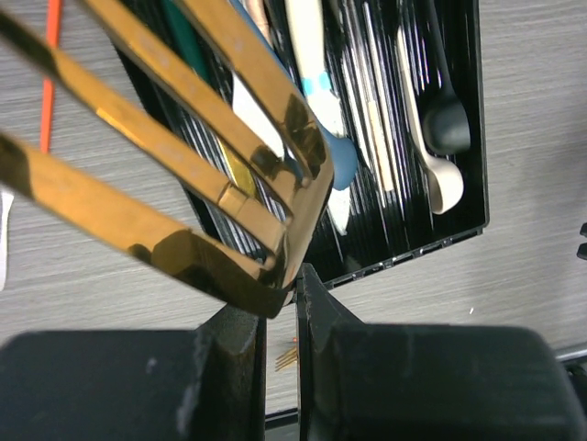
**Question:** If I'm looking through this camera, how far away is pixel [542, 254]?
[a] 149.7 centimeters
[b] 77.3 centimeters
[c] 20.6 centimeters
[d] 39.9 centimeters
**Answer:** d

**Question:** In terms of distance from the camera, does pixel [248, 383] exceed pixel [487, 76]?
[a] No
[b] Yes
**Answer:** a

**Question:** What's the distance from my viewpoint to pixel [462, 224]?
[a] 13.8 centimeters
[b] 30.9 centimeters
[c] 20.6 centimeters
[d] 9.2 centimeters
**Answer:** b

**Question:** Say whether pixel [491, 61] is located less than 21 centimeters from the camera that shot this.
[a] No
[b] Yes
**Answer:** a

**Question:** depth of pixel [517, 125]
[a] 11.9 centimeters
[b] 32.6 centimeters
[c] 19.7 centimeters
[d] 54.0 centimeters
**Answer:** b

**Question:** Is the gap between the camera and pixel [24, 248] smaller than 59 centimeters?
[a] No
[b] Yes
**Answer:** b

